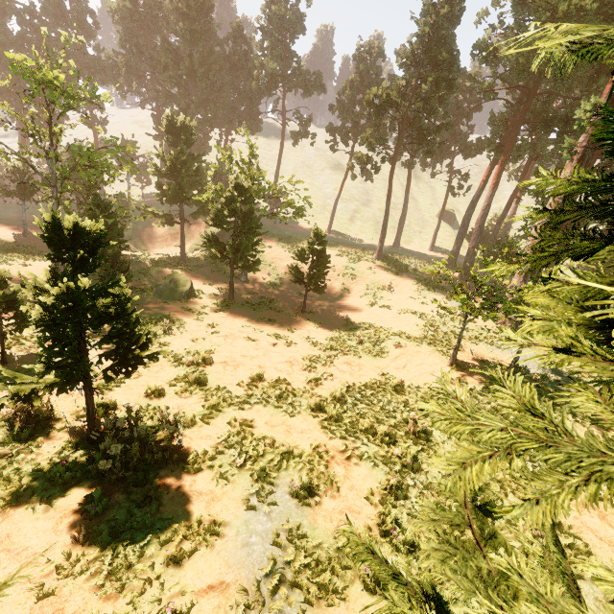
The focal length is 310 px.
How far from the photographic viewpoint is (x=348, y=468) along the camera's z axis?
8859mm

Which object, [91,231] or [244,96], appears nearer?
[91,231]

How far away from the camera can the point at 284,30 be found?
40.4m

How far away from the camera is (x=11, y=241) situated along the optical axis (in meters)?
27.9

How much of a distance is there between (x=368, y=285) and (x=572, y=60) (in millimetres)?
26942

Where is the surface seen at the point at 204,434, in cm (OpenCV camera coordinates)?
(-314, 390, 942)

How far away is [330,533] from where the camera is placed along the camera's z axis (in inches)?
273

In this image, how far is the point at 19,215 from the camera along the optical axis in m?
38.6

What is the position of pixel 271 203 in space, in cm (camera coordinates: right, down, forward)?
(-516, -1478, 4400)

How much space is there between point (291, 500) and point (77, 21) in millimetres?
65182

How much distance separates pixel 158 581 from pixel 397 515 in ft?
17.6

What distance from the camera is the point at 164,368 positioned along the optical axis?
12836 mm

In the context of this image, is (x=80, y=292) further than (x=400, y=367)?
No

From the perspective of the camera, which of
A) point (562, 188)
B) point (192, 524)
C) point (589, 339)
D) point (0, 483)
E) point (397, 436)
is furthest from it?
point (397, 436)

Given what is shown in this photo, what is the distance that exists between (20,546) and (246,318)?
572 inches

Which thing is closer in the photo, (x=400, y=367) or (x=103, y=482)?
(x=103, y=482)

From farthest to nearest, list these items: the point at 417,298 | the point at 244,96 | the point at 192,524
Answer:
the point at 244,96, the point at 417,298, the point at 192,524

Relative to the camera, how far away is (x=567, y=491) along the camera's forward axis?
1139mm

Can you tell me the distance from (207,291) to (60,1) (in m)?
51.2

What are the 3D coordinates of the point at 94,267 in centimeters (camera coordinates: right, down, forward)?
(-479, -90, 692)

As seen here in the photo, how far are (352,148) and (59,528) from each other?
4678 centimetres

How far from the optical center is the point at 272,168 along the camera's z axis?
7450cm

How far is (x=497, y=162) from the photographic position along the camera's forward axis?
32781 millimetres
